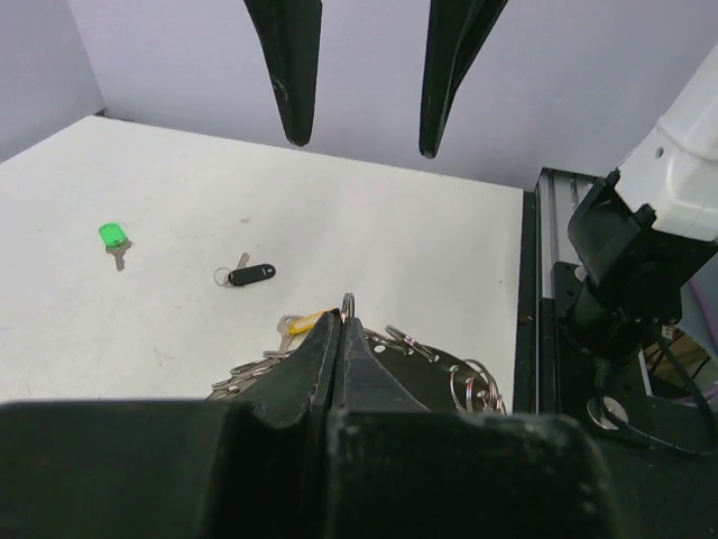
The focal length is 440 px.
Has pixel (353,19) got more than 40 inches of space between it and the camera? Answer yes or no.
no
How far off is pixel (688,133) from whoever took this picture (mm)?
About 254 millimeters.
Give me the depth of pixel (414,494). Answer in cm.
That's 3.0 centimeters.
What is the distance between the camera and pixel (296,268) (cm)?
I'd estimate 46.5 centimeters.
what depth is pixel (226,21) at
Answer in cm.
61.4 centimeters.
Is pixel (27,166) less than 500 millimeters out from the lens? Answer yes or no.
no
